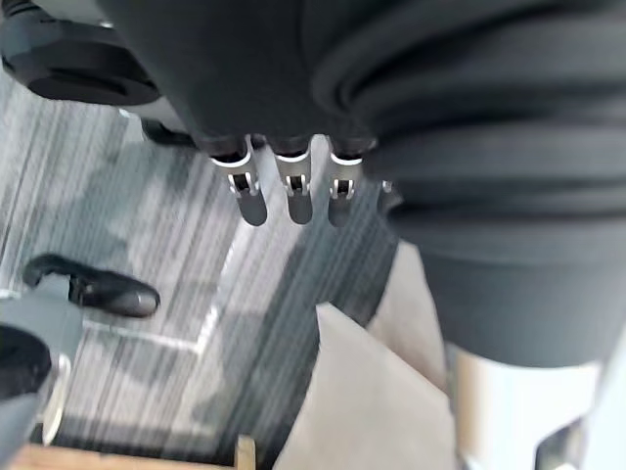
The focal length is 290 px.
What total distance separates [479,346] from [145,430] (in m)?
0.709

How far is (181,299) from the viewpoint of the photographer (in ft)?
1.739

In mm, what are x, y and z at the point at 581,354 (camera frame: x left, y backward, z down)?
(-51, -58, 22)

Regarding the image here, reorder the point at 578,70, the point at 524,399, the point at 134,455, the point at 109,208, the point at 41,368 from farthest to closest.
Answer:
the point at 134,455 > the point at 109,208 > the point at 41,368 > the point at 524,399 > the point at 578,70

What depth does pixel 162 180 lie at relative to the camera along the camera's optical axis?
486 millimetres

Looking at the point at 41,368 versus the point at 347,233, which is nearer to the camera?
the point at 41,368

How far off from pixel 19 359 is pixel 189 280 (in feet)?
0.882

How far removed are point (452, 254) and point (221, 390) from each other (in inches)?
24.80

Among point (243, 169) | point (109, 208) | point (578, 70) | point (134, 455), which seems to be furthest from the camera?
point (134, 455)

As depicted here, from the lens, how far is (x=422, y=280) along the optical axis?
320 millimetres

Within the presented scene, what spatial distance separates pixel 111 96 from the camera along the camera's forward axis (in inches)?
7.84

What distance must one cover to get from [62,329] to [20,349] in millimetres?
92

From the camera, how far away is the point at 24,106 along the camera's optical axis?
43.1 centimetres

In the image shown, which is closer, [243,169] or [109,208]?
[243,169]

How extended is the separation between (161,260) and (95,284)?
9.9 centimetres

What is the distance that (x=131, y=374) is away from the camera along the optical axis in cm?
54.1

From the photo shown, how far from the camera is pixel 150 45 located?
0.202 ft

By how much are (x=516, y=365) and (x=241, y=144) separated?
11.0 cm

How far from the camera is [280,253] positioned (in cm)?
53.9

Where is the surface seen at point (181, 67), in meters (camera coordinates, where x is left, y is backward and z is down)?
(0.031, -0.066, -0.039)

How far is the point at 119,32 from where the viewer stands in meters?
0.062

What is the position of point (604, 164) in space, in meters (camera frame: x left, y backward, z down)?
(-0.044, -0.045, -0.012)
